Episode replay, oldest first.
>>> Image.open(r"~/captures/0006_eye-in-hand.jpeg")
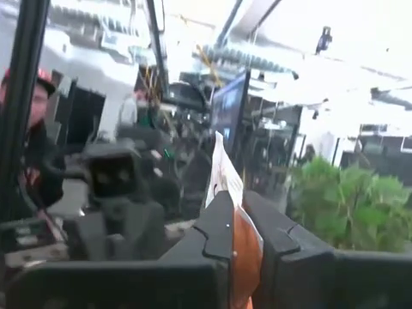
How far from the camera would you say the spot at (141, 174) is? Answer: 0.26 meters.
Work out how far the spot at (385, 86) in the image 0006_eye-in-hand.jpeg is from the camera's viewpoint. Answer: 4.30 meters.
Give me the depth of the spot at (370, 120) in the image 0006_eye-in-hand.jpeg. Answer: 4.55 meters.
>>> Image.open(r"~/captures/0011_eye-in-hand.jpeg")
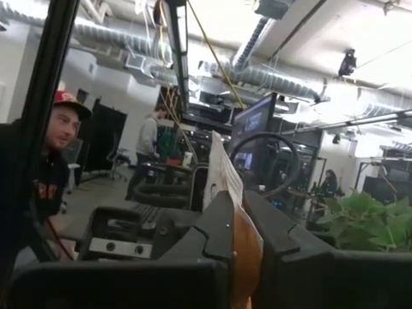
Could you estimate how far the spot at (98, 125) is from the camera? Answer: 4.96 meters.
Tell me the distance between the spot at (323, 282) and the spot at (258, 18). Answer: 3.46 meters.
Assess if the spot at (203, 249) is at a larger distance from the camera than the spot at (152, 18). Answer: Nope.
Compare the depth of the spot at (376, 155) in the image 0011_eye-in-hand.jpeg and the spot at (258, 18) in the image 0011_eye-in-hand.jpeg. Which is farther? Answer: The spot at (376, 155) in the image 0011_eye-in-hand.jpeg.
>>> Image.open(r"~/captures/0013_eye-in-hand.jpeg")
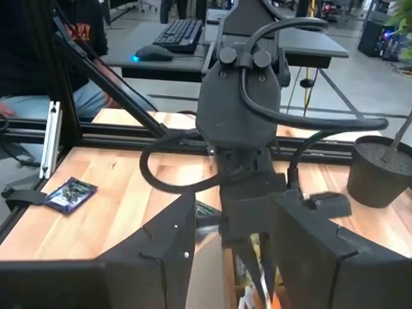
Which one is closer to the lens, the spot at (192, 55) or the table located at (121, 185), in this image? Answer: The table located at (121, 185).
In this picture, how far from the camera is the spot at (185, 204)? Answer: 0.09 meters.
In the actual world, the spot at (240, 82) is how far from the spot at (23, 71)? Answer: 0.96 meters.
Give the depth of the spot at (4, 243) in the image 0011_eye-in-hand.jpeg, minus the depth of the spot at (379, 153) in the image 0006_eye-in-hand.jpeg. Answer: -4.03 meters.
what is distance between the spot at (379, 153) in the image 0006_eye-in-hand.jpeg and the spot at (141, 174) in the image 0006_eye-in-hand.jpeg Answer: 5.16 meters.
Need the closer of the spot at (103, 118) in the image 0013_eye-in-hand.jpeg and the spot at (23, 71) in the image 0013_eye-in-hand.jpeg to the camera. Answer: The spot at (103, 118) in the image 0013_eye-in-hand.jpeg.
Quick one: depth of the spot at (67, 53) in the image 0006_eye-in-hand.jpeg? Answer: 4.74 meters.
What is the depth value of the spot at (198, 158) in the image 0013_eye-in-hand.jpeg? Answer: 0.61 meters.
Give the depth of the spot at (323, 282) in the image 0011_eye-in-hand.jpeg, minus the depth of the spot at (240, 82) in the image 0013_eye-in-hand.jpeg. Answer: -0.16 meters.
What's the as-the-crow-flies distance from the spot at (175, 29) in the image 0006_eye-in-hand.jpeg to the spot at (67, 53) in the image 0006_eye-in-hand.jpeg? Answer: 1.99 meters.
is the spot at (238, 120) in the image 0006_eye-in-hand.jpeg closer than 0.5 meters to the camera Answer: Nope.
